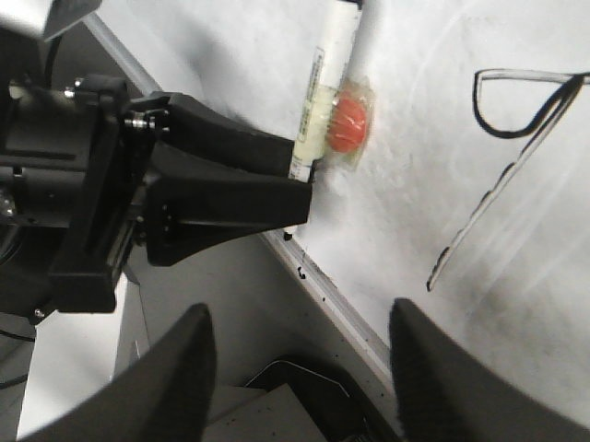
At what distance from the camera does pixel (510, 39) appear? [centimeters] I'd say 16.2 centimeters.
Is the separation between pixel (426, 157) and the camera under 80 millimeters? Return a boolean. false
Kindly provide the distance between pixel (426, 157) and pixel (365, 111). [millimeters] Roughly 38 millimeters in a straight line.
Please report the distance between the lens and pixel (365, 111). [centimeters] Pixel (365, 111) sits about 21.7 centimeters away.
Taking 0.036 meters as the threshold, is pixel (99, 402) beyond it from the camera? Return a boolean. true
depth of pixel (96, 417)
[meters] The depth is 0.067 meters.
